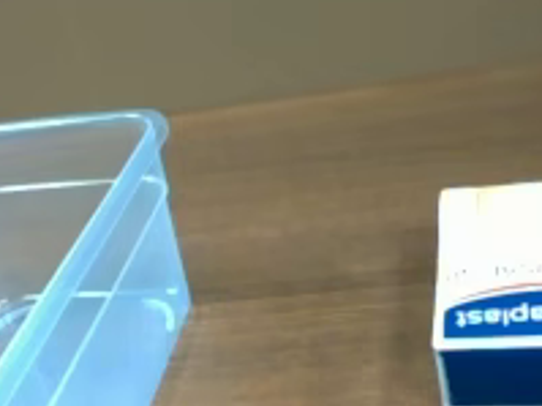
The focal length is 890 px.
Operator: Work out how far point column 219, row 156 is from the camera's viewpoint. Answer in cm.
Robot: 57.4cm.
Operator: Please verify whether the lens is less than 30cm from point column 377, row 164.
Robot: No.
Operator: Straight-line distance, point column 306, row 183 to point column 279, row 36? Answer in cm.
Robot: 13.5cm.
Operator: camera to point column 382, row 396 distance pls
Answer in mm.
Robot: 364mm.
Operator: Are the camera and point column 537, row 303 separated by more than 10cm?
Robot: Yes.
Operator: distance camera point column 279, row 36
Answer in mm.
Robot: 606mm.
